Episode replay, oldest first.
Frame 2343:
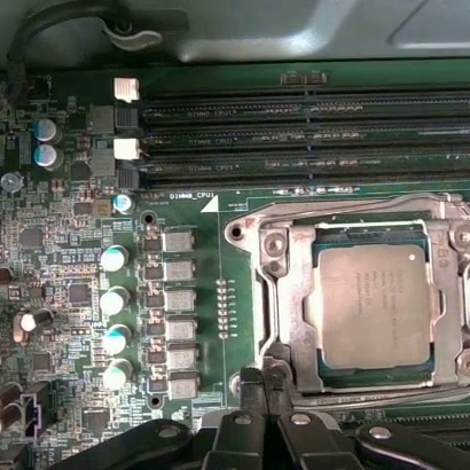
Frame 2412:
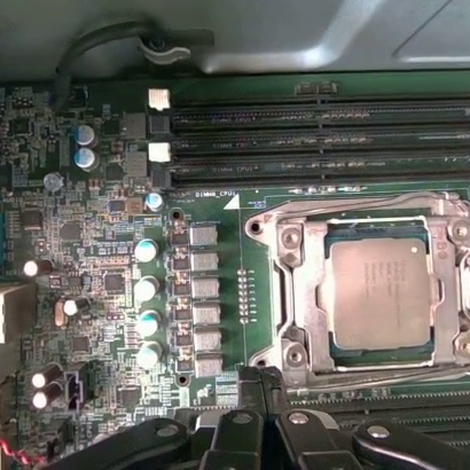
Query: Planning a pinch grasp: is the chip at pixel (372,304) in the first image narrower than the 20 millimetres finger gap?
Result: no
